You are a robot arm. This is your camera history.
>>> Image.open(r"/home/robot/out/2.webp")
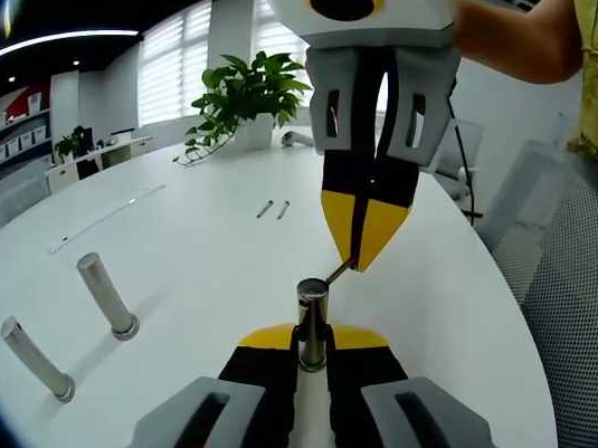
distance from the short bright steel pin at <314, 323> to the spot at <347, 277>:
3.8 inches
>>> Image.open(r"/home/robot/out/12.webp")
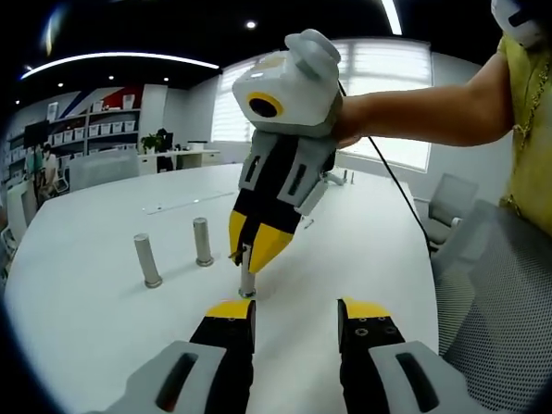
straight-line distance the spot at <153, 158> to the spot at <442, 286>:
119.1 inches
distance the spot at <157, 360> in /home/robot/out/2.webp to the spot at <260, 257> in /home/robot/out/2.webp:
5.3 inches
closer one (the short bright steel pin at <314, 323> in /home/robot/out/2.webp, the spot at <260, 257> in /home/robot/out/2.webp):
the short bright steel pin at <314, 323> in /home/robot/out/2.webp
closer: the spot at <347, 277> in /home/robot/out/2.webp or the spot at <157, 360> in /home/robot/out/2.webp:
the spot at <157, 360> in /home/robot/out/2.webp
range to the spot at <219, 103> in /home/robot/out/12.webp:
144.8 inches
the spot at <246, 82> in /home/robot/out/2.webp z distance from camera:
25.2 inches
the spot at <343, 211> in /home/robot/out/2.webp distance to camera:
5.0 inches
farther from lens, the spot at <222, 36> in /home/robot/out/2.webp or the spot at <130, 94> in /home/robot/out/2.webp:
the spot at <130, 94> in /home/robot/out/2.webp
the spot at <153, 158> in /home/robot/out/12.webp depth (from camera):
91.2 inches
